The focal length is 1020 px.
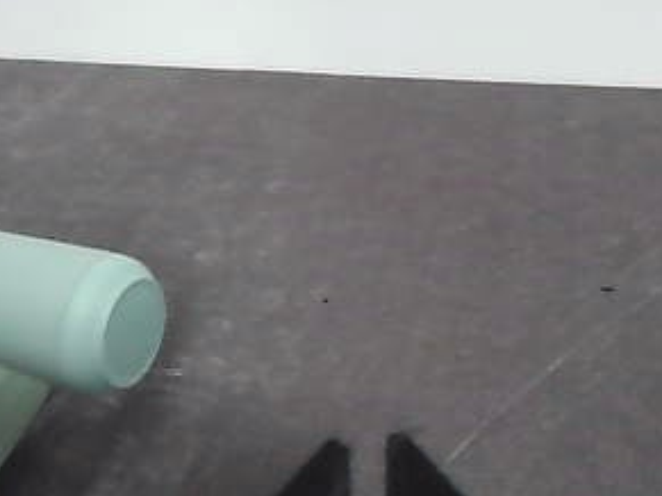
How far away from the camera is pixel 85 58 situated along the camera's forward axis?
0.759 meters

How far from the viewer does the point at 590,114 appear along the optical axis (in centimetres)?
66.6

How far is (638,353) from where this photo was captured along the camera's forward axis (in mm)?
413

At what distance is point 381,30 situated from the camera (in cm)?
72.2

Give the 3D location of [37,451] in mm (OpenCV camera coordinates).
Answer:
(-101, 70, 361)

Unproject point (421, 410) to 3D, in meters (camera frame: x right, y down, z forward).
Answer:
(0.034, 0.060, 0.380)

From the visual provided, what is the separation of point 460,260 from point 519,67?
280mm

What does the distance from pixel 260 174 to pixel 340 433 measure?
0.237 m

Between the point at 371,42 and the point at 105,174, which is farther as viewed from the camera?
the point at 371,42

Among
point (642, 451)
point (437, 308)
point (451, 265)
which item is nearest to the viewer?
point (642, 451)

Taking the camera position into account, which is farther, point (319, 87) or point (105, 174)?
point (319, 87)

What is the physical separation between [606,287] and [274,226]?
16.5 centimetres

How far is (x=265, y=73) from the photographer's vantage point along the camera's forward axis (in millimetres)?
734

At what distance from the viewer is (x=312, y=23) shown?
0.726 m

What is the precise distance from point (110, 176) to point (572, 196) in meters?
0.253

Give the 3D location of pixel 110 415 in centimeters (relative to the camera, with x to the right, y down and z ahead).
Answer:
(-8.0, 6.1, 37.8)

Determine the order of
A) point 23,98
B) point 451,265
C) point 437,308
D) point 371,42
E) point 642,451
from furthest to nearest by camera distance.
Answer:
point 371,42 → point 23,98 → point 451,265 → point 437,308 → point 642,451

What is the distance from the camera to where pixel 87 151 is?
60.4 centimetres

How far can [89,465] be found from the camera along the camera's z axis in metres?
0.354

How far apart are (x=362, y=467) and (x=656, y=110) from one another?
414 millimetres

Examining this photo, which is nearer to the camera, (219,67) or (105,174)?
(105,174)

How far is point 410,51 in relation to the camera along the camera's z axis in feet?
2.379

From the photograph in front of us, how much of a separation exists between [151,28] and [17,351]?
1.820ft
